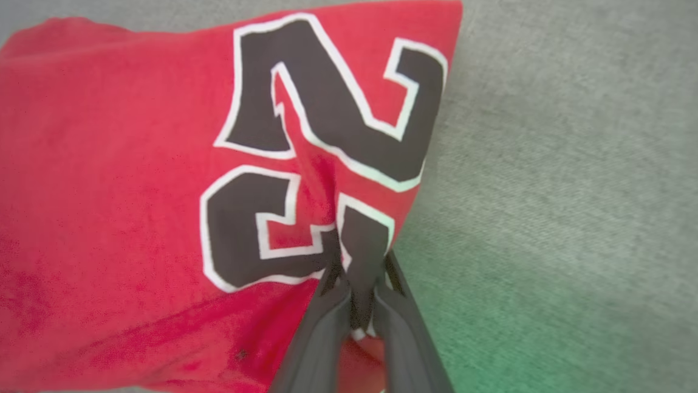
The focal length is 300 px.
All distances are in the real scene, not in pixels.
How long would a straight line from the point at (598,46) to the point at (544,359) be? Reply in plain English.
Around 11.4 cm, point to point.

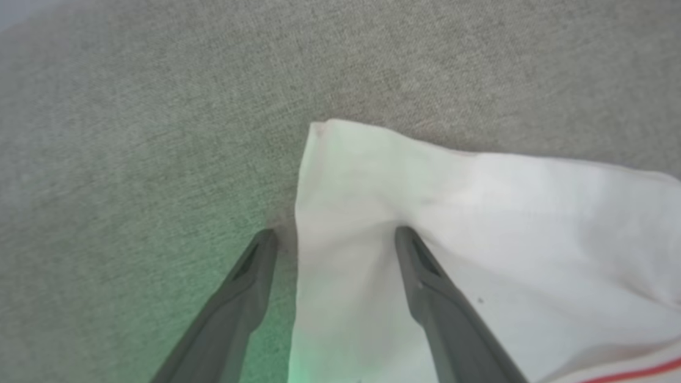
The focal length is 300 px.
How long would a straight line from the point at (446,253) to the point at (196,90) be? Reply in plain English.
Around 11.6 cm, point to point.

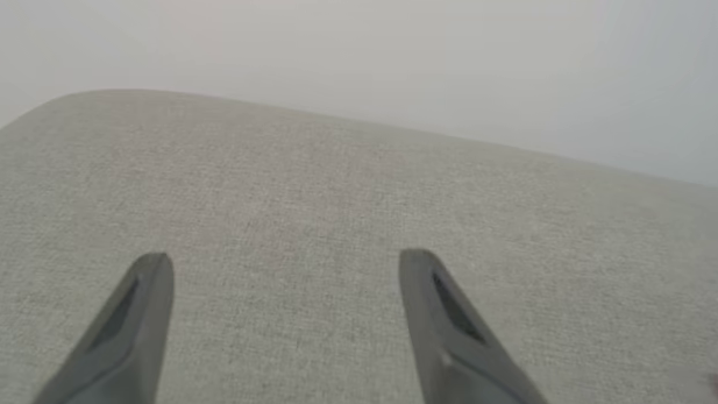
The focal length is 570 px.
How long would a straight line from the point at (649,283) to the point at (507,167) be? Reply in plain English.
Around 12.3 cm, point to point.

